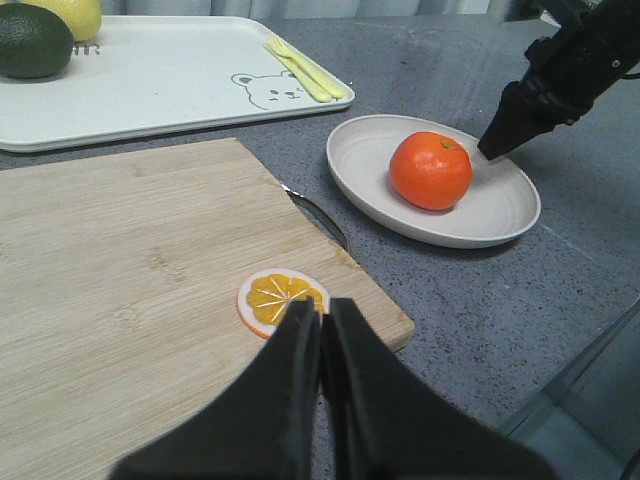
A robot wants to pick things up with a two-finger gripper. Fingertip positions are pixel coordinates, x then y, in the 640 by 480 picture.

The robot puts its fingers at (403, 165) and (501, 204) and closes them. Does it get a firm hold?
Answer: No

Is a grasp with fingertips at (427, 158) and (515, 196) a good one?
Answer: No

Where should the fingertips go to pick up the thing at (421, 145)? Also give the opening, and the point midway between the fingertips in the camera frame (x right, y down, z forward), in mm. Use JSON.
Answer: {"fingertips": [[380, 155], [476, 196]], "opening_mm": 90, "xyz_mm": [94, -37, 431]}

